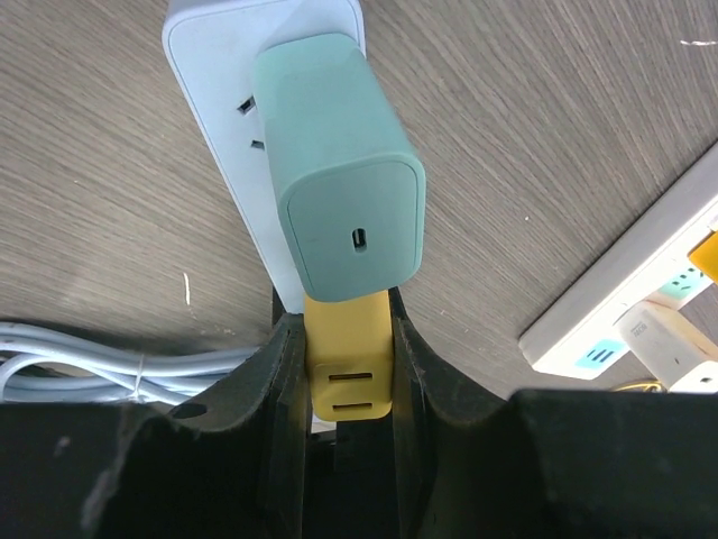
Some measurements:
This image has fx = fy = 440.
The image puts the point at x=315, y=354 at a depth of 12.3 centimeters.
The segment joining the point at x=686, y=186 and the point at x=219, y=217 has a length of 27.7 centimeters.
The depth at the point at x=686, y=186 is 26.8 centimeters.
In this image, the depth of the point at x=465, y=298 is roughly 30.7 centimeters.
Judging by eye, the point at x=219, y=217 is 22.0 centimeters from the camera.
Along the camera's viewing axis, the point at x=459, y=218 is 25.7 centimeters out.
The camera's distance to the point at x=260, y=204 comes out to 14.4 centimeters.
